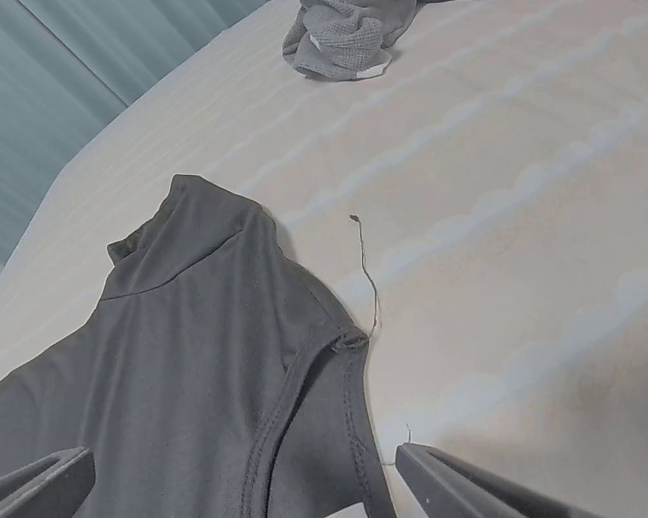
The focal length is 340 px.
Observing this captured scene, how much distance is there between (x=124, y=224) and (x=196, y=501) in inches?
14.00

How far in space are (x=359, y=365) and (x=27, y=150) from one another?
2.046 meters

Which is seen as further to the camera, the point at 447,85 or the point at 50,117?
the point at 50,117

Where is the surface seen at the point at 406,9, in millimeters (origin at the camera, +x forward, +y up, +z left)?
(354, 290, -110)

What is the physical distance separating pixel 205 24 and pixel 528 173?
1.500 m

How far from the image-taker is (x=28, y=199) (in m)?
1.502

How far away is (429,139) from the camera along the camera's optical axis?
227 millimetres

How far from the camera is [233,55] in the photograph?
2.115 feet

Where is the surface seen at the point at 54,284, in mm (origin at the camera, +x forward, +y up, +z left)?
(396, -33, 399)

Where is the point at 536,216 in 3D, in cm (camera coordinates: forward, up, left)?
(16.3, 2.2, -10.8)

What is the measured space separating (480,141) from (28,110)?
191.7cm

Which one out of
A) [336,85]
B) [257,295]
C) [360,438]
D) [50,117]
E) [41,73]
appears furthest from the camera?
[50,117]

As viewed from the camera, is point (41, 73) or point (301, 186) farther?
point (41, 73)

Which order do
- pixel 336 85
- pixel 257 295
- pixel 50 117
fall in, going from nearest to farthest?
pixel 257 295 < pixel 336 85 < pixel 50 117

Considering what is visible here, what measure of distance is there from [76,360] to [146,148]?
43.2 centimetres

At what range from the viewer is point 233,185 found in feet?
0.994

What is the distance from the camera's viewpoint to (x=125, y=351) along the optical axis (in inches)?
8.80

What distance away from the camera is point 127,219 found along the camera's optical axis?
383 millimetres

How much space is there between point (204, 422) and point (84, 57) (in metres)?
1.682

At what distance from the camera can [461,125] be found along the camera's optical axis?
0.730 ft

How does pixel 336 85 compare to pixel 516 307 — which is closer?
pixel 516 307

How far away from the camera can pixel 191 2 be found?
3.676ft

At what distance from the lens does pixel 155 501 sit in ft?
0.461
